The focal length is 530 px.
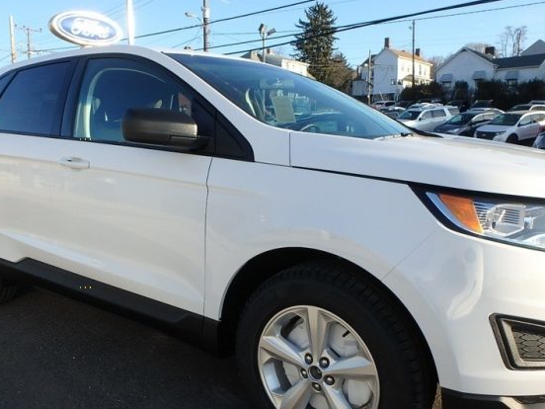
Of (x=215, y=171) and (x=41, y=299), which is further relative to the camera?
(x=41, y=299)

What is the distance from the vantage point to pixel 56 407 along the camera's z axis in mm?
2678

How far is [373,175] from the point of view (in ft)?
6.42

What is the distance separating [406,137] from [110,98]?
5.43 feet

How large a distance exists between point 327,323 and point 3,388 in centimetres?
196

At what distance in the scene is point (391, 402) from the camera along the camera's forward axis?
1.90 m

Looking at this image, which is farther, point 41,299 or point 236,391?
point 41,299

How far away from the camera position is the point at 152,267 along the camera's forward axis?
2.62 m

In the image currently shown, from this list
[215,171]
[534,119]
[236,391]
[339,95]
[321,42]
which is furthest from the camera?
[321,42]

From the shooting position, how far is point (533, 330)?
1.74 m

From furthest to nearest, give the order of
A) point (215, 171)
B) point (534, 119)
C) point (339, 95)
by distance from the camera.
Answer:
point (534, 119), point (339, 95), point (215, 171)

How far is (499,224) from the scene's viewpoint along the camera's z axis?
179 centimetres

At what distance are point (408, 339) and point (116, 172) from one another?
1.67 m

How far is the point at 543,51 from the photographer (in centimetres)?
7883

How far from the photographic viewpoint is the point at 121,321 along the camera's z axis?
377 centimetres

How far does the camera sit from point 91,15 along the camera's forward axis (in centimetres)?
528

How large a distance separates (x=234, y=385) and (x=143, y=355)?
70 centimetres

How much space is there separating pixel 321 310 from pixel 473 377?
595mm

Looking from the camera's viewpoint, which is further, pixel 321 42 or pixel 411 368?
pixel 321 42

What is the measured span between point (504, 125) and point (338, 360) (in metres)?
20.2

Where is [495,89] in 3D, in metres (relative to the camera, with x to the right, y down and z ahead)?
(22.02, -11.32, 53.09)

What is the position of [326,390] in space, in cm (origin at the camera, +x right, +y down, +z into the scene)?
(22, 75, 211)

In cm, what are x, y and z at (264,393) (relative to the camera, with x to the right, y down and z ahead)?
(-4, 83, 228)
